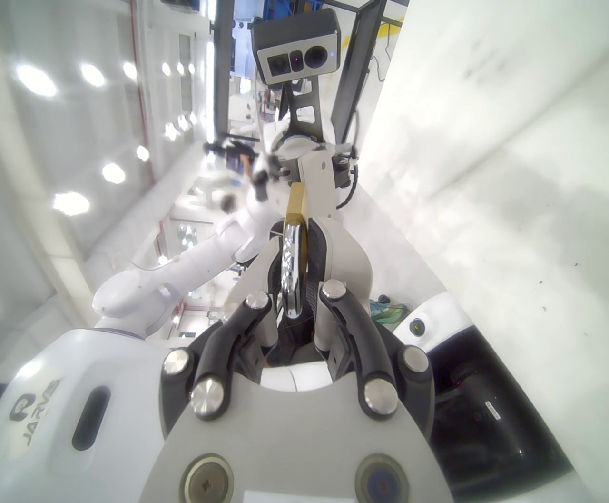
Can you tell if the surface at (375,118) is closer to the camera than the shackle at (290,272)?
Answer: no
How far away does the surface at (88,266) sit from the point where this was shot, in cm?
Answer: 354.9 cm
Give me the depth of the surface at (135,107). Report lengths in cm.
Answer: 414.7 cm
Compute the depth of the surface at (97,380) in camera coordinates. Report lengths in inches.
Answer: 10.5 in
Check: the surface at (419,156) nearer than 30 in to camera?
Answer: yes
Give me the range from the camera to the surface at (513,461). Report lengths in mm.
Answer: 422 mm
